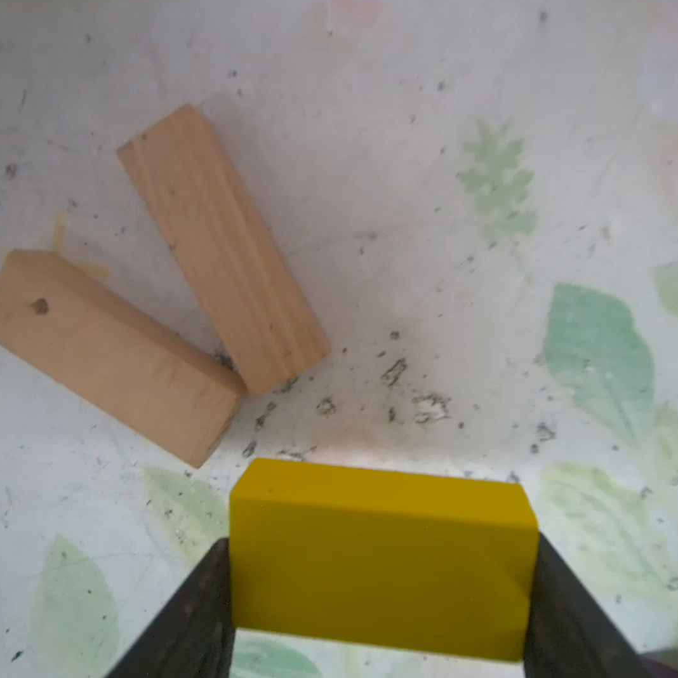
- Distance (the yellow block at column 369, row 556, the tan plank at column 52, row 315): 108 millimetres.
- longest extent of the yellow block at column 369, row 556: 60 millimetres.
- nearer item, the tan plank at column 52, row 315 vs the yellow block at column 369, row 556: The yellow block.
